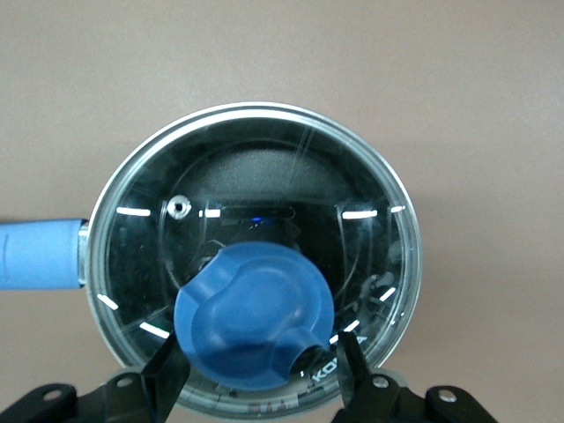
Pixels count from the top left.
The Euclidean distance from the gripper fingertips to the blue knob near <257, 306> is 4.7 centimeters.
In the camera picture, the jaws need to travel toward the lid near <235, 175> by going up.
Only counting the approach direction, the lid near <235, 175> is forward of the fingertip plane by 2.1 centimeters.
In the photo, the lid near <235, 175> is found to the left of the gripper.
